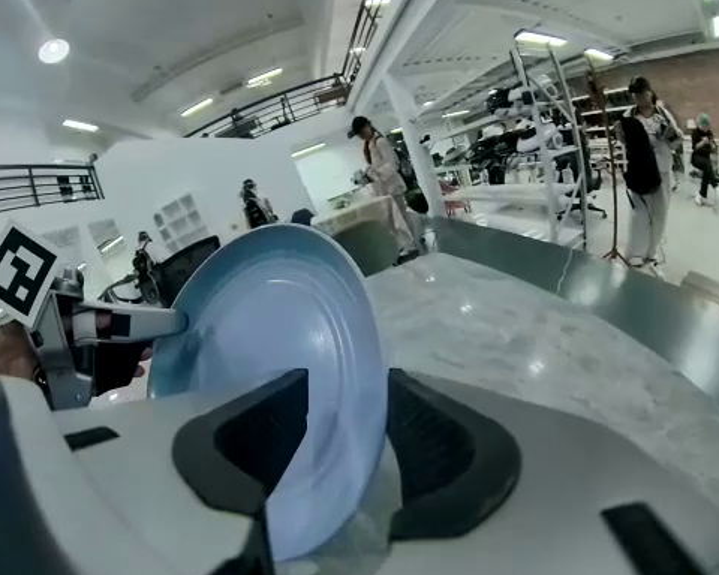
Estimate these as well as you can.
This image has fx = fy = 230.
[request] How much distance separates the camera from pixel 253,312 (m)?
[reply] 0.16 metres
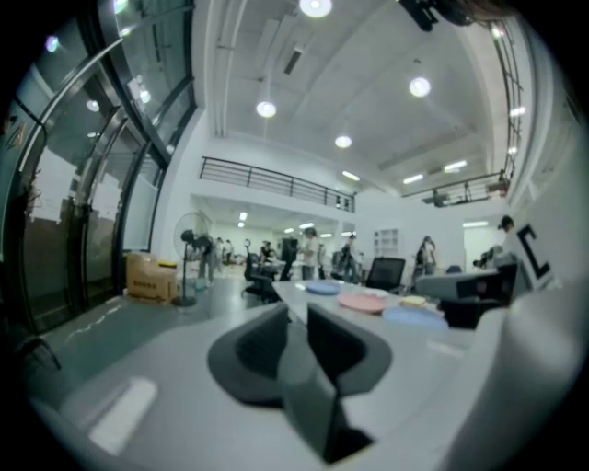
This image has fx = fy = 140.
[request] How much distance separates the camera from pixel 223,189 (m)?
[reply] 3.53 metres
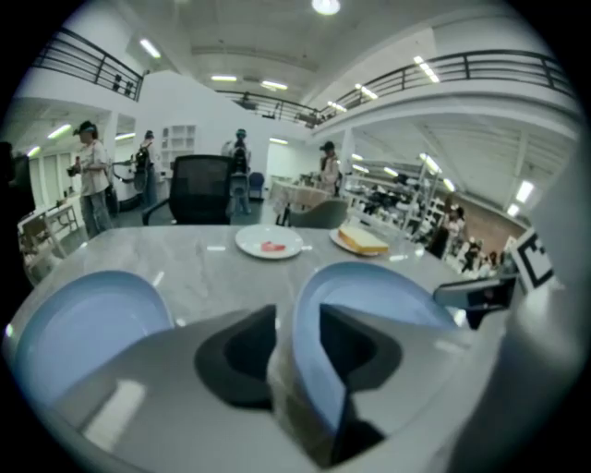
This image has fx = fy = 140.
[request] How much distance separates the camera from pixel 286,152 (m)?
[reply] 5.15 metres
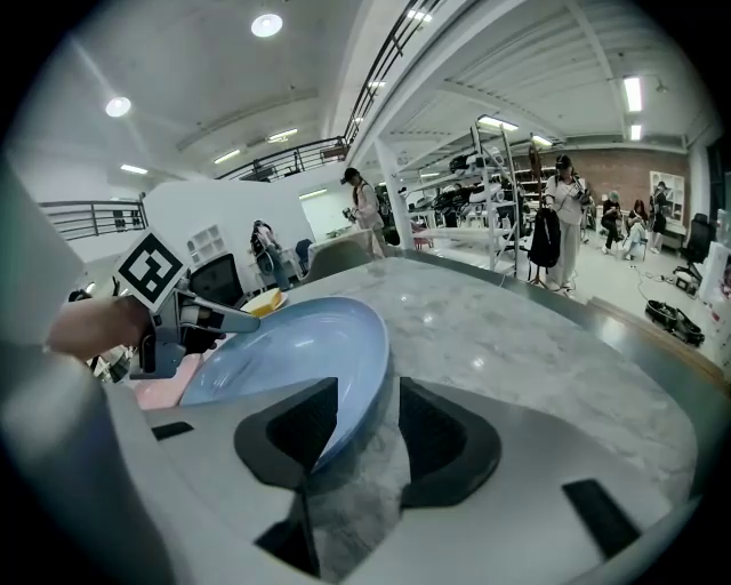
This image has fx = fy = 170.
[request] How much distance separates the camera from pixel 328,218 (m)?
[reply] 5.45 metres
